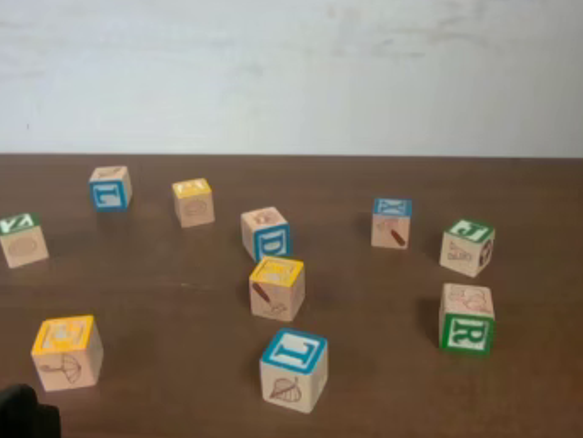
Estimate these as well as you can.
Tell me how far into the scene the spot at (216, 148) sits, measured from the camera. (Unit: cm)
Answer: The spot at (216, 148) sits about 64.4 centimeters away.
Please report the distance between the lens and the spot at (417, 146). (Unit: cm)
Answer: Maybe 63.4 centimeters.
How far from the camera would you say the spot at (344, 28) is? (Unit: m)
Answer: 0.572 meters from the camera.
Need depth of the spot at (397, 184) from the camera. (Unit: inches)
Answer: 22.4 inches or so.
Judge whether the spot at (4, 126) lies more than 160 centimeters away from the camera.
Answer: no
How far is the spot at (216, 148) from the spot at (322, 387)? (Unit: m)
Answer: Straight line: 0.382 meters.
